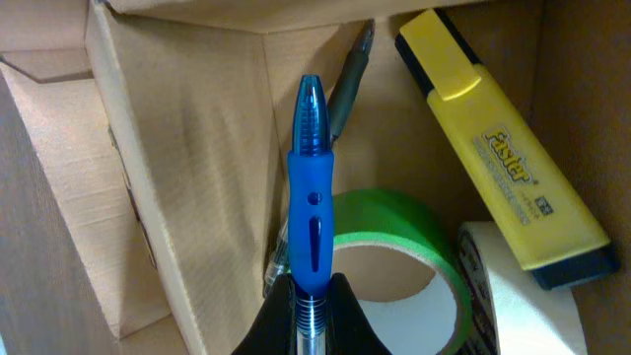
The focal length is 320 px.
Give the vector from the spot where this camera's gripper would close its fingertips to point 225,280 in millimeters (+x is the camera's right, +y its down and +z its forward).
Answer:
(-36, 7, 33)

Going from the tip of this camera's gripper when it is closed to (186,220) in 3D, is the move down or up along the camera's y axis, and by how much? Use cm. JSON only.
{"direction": "up", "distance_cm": 2.0}

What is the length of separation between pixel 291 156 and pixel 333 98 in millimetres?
75

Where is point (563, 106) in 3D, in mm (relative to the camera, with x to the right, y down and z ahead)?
(96, -28, 123)

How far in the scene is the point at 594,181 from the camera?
0.105 meters

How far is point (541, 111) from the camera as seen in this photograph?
14.0 cm

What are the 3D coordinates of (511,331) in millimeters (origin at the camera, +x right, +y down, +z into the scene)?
(66, 52, 107)

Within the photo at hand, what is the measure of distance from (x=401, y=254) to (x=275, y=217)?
8.1cm

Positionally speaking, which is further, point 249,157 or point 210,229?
point 249,157

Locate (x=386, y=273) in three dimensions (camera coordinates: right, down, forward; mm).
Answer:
(44, 60, 203)

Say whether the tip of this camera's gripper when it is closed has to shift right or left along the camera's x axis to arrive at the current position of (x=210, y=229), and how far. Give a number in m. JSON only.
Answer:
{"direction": "left", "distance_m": 0.039}

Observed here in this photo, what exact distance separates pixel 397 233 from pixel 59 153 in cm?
19.5

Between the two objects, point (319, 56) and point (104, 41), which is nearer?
point (104, 41)

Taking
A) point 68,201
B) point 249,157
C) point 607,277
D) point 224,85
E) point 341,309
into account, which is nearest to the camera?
point 341,309

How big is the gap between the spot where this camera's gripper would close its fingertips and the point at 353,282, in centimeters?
12.2

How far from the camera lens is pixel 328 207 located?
89 millimetres

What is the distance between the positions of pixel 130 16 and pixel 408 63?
106 mm

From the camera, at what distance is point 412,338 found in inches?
6.83

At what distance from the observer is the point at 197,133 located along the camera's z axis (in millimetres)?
112

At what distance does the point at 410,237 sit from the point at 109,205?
0.614 feet

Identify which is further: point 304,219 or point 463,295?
point 463,295

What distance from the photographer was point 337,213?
161 mm

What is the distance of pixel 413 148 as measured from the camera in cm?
16.8

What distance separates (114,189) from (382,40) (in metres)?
0.185

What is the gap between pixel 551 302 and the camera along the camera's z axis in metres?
0.105

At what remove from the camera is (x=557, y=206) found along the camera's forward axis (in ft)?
0.334

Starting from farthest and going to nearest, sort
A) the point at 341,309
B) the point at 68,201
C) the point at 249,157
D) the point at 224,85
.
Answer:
the point at 68,201 → the point at 249,157 → the point at 224,85 → the point at 341,309
